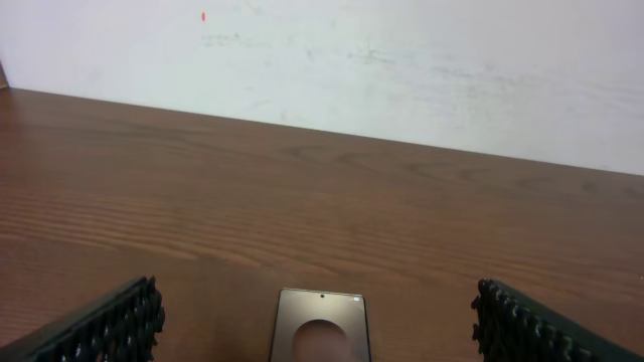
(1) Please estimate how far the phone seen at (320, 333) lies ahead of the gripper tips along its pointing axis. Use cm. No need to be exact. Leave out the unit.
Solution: 11
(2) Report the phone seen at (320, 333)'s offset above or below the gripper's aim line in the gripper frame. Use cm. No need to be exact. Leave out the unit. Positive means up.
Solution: -16
